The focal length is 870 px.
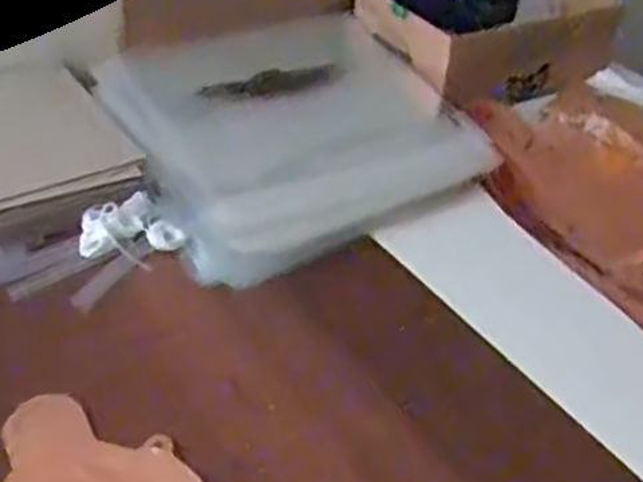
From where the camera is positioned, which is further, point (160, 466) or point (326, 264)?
point (326, 264)

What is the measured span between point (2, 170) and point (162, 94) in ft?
0.399

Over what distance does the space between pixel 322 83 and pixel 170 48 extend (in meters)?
0.124

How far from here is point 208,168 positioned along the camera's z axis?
549 millimetres

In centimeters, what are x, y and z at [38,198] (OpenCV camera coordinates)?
(-17.8, -2.6, 53.6)

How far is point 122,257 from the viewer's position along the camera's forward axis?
514 millimetres

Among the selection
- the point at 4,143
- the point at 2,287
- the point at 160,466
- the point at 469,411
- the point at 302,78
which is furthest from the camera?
the point at 302,78

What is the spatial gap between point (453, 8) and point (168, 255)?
322mm

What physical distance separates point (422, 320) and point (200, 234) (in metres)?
0.143

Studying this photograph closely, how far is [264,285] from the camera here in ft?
1.678

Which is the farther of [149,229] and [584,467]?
[149,229]

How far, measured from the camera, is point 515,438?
17.00 inches

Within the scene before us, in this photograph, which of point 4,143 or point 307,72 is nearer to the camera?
point 4,143

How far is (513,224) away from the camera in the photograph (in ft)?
1.857

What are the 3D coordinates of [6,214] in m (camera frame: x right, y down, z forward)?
(-0.194, -0.016, 0.526)

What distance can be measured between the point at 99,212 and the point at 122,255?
0.122 ft

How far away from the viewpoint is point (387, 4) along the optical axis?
2.200 ft

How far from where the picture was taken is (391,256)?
21.36 inches

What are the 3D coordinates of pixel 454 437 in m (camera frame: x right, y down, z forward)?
(0.067, 0.098, 0.437)

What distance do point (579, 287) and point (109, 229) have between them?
11.18 inches

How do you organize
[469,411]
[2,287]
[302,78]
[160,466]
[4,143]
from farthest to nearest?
[302,78], [4,143], [2,287], [469,411], [160,466]

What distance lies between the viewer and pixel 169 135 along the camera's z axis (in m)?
0.563

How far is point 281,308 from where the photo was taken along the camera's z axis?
0.501 metres
